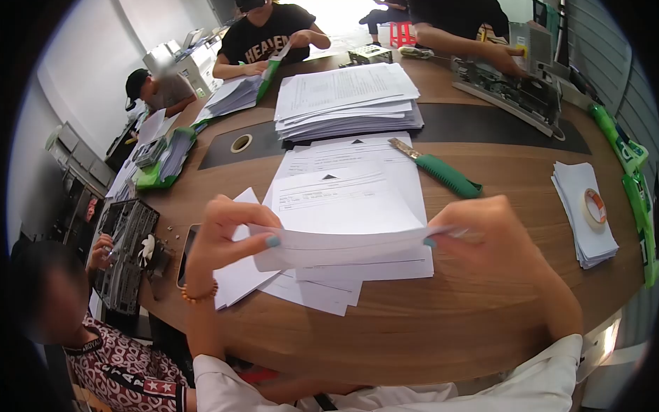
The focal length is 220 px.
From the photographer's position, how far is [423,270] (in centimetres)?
28.3

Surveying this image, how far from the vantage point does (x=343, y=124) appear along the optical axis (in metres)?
0.447

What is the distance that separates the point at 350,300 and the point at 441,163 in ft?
0.891

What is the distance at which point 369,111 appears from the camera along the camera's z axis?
428 mm

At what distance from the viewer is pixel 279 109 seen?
496mm

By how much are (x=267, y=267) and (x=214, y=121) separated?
70.4cm

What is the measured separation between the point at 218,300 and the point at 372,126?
1.503 ft

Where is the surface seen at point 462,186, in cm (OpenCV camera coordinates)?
(22.0, -3.4, 31.1)

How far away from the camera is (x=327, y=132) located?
45.7 centimetres

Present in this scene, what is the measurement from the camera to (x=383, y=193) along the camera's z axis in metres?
0.353

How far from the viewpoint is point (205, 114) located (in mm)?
746

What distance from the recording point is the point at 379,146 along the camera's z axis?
1.368 feet

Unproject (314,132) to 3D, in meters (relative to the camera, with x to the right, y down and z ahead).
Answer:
(-0.034, -0.162, 0.464)

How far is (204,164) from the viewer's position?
784 millimetres

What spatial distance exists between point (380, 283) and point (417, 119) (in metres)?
0.354

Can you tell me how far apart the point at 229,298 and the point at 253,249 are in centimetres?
22.9

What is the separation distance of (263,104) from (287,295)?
0.601 metres

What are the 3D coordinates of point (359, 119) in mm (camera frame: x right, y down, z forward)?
(63, -185, 438)
